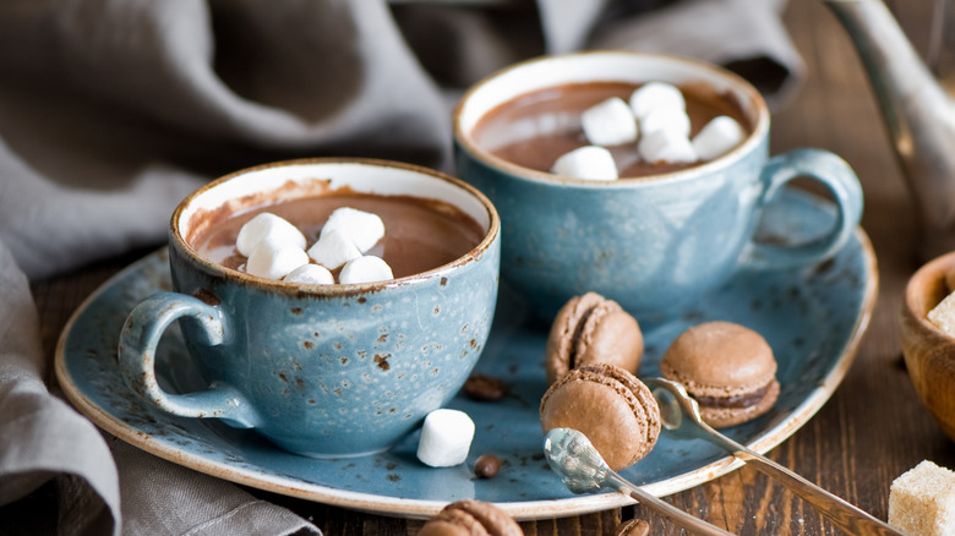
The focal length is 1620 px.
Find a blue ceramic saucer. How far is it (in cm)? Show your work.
Pixel: (509, 422)
Edge pixels: (81, 410), (852, 349)
Size in the image = sqrt((852 - 81)^2 + (410 - 349)^2) = 773 px
True size ≈ 23.0 cm
Depth = focal length * true size / size in the image = 1620 * 23.0 / 773 = 48.2 cm
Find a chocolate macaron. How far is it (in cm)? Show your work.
Pixel: (605, 411)
Edge pixels: (551, 386), (656, 437)
Size in the image = sqrt((656 - 551)^2 + (437 - 386)^2) = 117 px
True size ≈ 3.2 cm
Depth = focal length * true size / size in the image = 1620 * 3.2 / 117 = 44.3 cm
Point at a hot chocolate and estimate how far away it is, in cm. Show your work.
Pixel: (398, 245)
Edge pixels: (192, 238), (484, 233)
Size in the image = sqrt((484 - 192)^2 + (238 - 233)^2) = 292 px
True size ≈ 8.5 cm
Depth = focal length * true size / size in the image = 1620 * 8.5 / 292 = 47.2 cm
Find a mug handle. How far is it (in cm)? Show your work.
Pixel: (145, 359)
Edge pixels: (137, 305), (236, 427)
Size in the image = sqrt((236 - 137)^2 + (427 - 305)^2) = 157 px
True size ≈ 4.1 cm
Depth = focal length * true size / size in the image = 1620 * 4.1 / 157 = 42.3 cm
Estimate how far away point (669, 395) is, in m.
0.47
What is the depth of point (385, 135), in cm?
60.8
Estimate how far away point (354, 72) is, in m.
0.59
